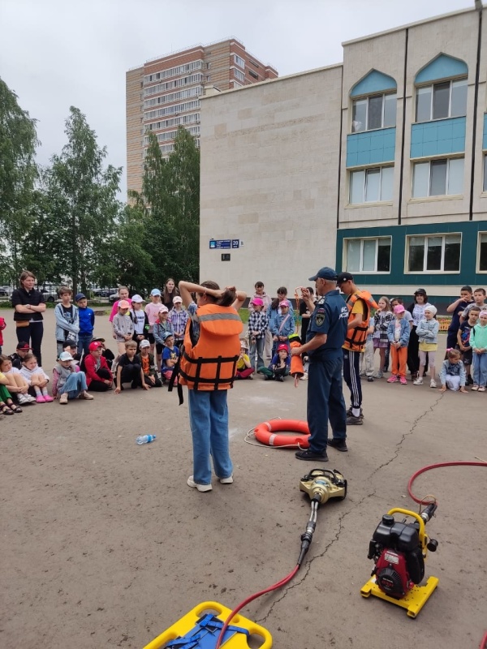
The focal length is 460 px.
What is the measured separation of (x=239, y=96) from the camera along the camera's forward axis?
27141 mm

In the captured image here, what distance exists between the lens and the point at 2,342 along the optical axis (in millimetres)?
8469

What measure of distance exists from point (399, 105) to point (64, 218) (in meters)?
24.5

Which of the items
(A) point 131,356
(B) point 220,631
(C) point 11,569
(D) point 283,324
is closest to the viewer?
(B) point 220,631

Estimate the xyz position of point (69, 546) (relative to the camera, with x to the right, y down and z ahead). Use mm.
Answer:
(-1331, 1697, 3531)

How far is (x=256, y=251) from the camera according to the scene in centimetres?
2689

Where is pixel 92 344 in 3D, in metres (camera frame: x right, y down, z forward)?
(-2.87, 0.38, 8.80)

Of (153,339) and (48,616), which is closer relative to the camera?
(48,616)

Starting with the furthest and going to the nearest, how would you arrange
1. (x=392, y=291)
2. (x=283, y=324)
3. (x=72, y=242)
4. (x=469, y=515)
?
1. (x=72, y=242)
2. (x=392, y=291)
3. (x=283, y=324)
4. (x=469, y=515)

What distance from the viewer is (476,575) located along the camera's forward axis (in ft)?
10.5

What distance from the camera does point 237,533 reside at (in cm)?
373

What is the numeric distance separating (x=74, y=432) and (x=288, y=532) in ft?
12.0

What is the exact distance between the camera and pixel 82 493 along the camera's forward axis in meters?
4.43

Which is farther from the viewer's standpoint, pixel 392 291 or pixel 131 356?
pixel 392 291

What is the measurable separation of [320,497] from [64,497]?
2.38 metres

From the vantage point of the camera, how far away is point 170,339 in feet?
31.4

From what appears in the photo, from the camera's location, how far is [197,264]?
4375 cm

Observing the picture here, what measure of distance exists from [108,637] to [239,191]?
2647 centimetres

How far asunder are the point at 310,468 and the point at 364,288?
2058 centimetres

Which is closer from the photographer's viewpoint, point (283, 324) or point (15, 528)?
point (15, 528)

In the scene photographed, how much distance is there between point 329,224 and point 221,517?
22532 millimetres

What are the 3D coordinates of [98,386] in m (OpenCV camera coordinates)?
(-2.69, 1.15, 8.57)

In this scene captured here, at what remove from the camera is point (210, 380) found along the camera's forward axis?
4.34 m
